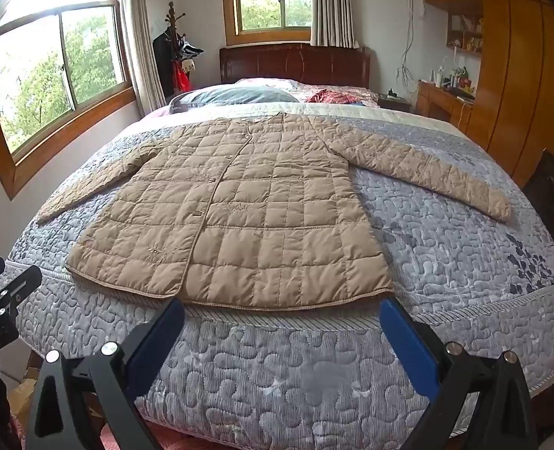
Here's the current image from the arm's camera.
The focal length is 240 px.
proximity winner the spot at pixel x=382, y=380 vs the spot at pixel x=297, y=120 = spot at pixel x=382, y=380
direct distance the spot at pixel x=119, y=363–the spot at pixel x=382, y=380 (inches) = 9
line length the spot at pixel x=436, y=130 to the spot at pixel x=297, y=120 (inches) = 20
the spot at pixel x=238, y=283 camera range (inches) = 10
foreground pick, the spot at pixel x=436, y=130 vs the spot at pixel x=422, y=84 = spot at pixel x=436, y=130
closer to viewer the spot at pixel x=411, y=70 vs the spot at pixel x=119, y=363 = spot at pixel x=119, y=363
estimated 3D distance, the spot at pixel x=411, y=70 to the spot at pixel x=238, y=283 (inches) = 129
